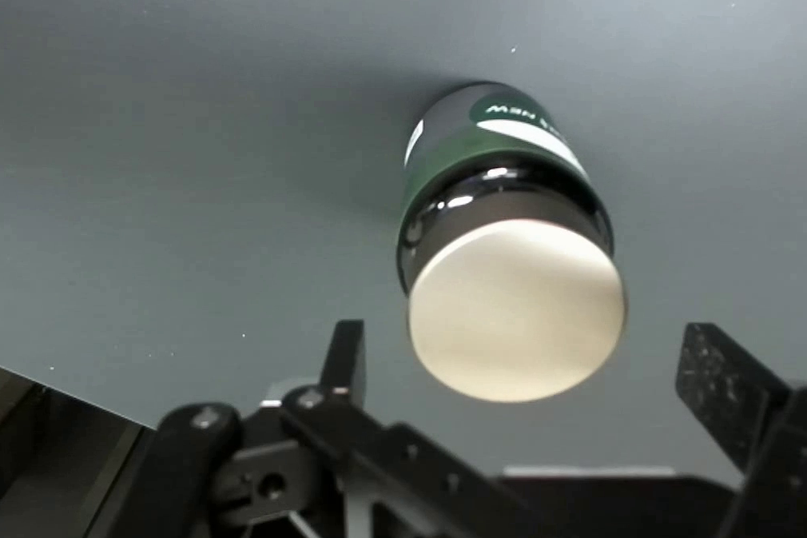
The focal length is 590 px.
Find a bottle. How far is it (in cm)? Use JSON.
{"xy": [510, 280], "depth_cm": 14.2}
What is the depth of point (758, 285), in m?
0.28
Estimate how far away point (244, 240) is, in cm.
27.1
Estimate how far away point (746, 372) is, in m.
0.13
